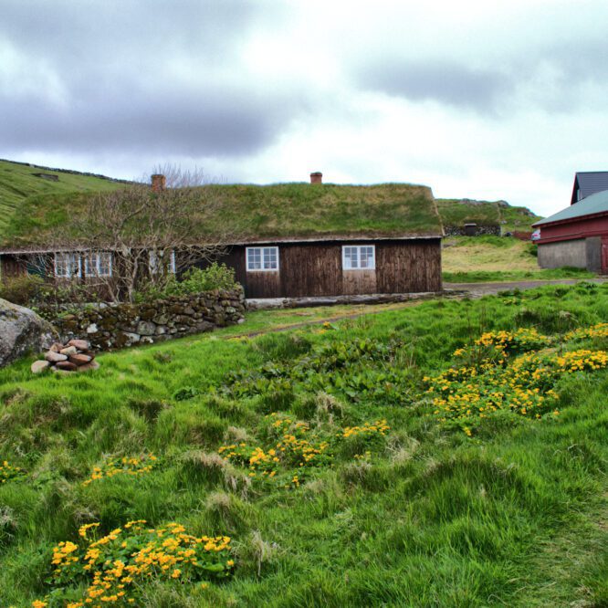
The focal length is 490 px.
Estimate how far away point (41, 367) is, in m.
9.500
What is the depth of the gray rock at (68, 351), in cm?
1006.2
